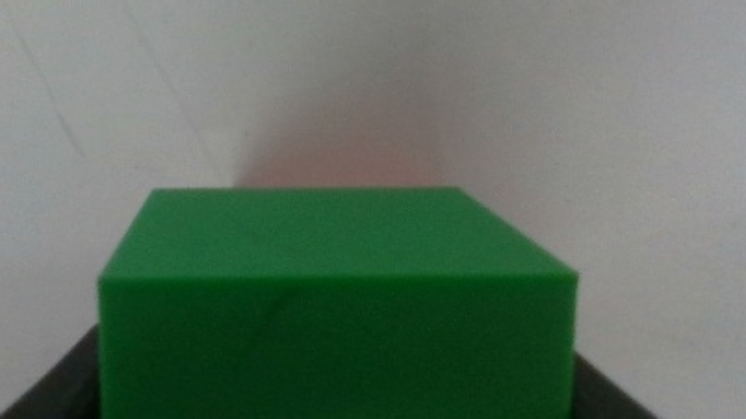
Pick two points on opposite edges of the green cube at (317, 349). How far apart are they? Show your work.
Real size ≈ 5.6 cm
Opposite edges: (99, 349), (572, 349)
Size in the image = 572 − 99 = 473 px
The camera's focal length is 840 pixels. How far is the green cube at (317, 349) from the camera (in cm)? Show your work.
Distance = focal length × real size / size in the image = 840 × 5.6 / 473 = 9.9 cm
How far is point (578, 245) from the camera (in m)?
0.20
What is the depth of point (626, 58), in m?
0.19
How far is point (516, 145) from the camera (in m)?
0.19
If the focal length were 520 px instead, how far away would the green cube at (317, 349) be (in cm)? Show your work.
Distance = focal length × real size / size in the image = 520 × 5.6 / 473 = 6.2 cm
